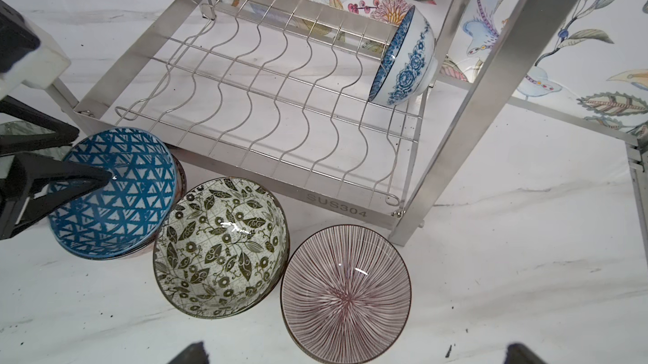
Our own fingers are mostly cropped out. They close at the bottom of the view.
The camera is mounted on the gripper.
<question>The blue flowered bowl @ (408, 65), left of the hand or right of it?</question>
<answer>right</answer>
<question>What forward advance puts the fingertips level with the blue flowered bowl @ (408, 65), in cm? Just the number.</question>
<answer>30</answer>
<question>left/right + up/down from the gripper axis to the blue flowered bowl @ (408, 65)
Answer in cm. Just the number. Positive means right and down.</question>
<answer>[7, -5]</answer>
